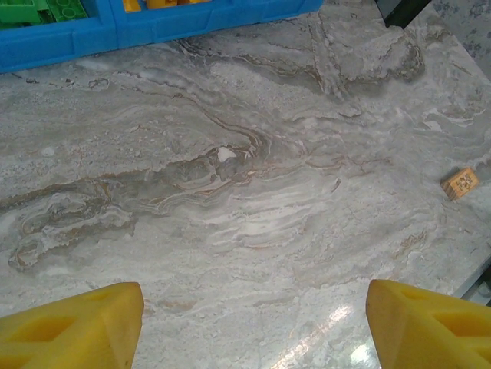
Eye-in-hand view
Question: Report the point-to-point distance between the small tan block at (460, 183) and the bin at (154, 31).
Answer: Roughly 0.466 metres

Question: Width across the small tan block at (460, 183), please.
Answer: Roughly 0.035 metres

Question: Which is the more faraway one, the small tan block at (460, 183) or the bin at (154, 31)?
Answer: The small tan block

